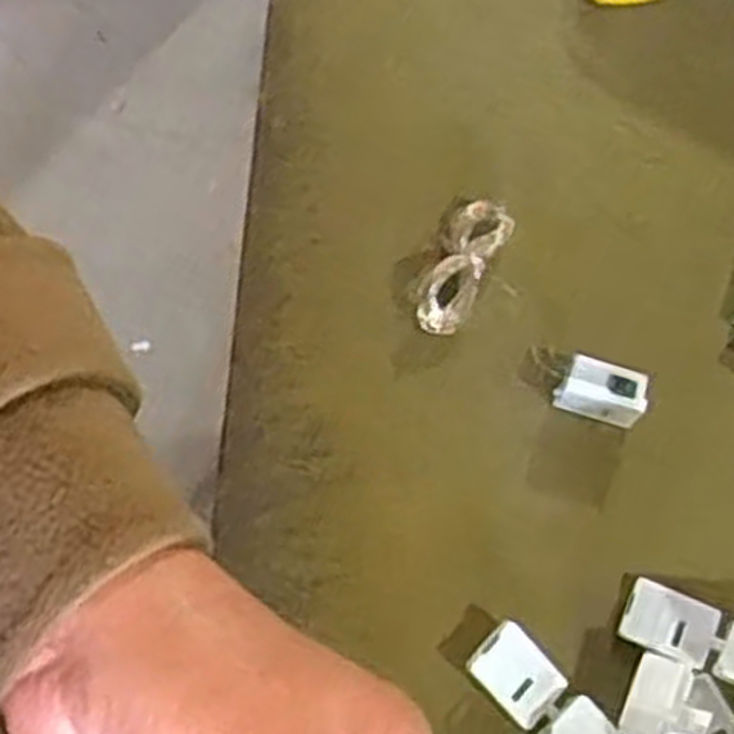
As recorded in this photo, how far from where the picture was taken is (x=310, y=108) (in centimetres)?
39.5

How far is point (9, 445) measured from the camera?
0.802 ft

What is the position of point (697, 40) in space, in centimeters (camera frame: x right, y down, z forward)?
(12.5, -12.3, 41.0)

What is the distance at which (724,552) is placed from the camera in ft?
1.130

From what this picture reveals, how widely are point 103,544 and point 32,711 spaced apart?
4.2cm

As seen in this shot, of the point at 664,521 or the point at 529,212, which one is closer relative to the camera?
the point at 664,521

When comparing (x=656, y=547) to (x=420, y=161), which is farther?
(x=420, y=161)

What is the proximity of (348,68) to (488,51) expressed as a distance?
0.053 meters

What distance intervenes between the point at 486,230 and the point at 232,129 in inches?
33.59

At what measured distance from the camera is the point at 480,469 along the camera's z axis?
13.80 inches

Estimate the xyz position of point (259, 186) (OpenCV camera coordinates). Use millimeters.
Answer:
(-38, -63, 383)

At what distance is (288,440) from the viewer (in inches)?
13.71

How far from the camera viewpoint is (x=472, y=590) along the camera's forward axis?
338 mm

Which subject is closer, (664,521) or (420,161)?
(664,521)

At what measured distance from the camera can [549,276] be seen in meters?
0.374

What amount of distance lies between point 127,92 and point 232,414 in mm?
940

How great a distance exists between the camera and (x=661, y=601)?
1.088ft

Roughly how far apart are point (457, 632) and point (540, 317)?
106 millimetres

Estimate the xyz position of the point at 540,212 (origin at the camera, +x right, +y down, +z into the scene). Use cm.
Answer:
(6.1, -5.5, 38.6)

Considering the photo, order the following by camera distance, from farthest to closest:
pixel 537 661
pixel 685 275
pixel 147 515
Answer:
pixel 685 275, pixel 537 661, pixel 147 515

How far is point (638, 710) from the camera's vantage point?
31.1 cm

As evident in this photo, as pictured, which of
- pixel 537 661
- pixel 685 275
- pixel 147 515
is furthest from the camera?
pixel 685 275

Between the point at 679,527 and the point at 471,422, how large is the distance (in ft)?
0.240
